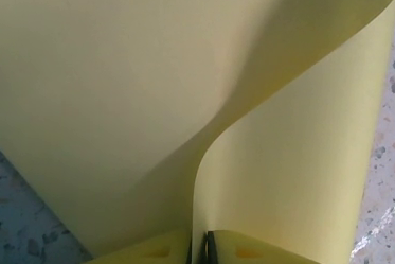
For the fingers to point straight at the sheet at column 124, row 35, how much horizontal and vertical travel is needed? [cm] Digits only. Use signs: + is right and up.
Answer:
[-1.6, +4.6]
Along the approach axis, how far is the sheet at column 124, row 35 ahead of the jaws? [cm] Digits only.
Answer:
1.2
